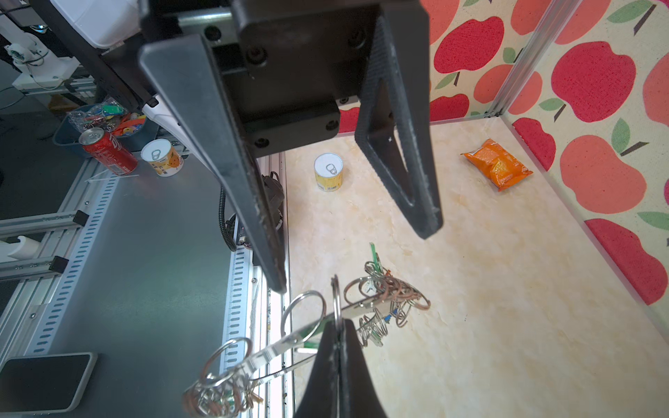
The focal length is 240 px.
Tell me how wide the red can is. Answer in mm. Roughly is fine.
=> 68 mm.
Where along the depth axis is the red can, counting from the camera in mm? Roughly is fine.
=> 574 mm.
